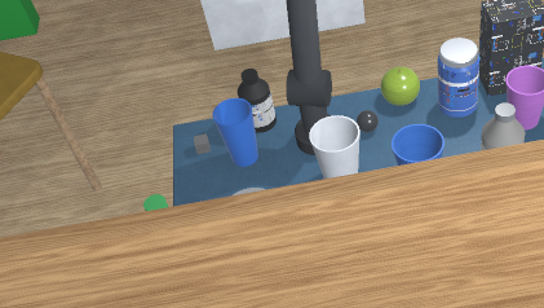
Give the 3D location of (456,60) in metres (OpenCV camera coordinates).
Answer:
(0.312, -0.158, 1.263)

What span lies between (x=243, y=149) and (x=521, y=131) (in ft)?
1.544

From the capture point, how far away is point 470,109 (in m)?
1.340

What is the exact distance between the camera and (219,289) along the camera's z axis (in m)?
0.605

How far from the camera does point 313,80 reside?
4.103ft

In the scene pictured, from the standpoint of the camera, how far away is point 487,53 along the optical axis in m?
1.324

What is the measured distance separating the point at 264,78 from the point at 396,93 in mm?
1123

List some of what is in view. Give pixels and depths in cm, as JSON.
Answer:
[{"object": "cup", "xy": [526, 102], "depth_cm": 125.0}, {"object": "bottle", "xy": [259, 100], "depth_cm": 135.7}, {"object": "jar", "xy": [458, 77], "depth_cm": 127.9}]

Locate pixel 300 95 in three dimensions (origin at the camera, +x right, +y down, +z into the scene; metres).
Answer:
(0.048, -0.098, 1.260)

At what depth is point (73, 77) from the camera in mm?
2612

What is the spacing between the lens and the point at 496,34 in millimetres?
1274

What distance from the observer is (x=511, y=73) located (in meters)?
1.277

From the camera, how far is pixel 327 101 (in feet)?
4.171
